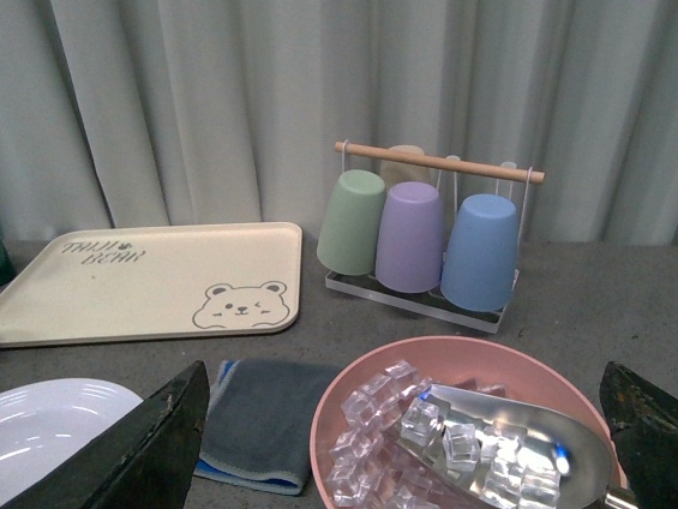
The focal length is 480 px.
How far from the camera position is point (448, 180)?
23.22 inches

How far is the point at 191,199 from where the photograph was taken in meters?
0.749

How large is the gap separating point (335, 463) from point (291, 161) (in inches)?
18.88

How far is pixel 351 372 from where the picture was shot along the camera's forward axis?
1.186 feet

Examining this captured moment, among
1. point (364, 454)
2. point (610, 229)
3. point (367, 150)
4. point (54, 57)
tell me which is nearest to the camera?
point (364, 454)

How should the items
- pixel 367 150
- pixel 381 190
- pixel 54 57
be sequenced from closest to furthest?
pixel 381 190 → pixel 367 150 → pixel 54 57

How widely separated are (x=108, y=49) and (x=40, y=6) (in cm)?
9.8

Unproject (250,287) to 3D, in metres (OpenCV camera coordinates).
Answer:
(-0.118, 0.044, 0.642)

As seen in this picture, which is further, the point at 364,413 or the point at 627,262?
the point at 627,262

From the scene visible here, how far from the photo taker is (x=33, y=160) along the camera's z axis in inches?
27.78

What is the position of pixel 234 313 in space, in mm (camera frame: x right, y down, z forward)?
(-128, 74, 594)

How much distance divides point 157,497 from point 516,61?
68.0 cm

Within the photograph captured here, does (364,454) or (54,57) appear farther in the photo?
(54,57)

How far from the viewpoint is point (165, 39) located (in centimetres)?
60.6

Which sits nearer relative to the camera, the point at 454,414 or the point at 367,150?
the point at 454,414

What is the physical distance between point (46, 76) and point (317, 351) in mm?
512

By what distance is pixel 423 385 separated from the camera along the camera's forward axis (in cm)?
37.4

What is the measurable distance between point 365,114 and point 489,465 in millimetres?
507

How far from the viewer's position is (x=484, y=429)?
32.6 cm

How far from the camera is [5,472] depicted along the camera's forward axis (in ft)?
1.327

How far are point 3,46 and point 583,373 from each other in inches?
31.25

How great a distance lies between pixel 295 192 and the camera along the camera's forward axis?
73.9 cm

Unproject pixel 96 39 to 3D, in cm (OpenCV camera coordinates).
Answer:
(-30.1, -26.8, 60.7)
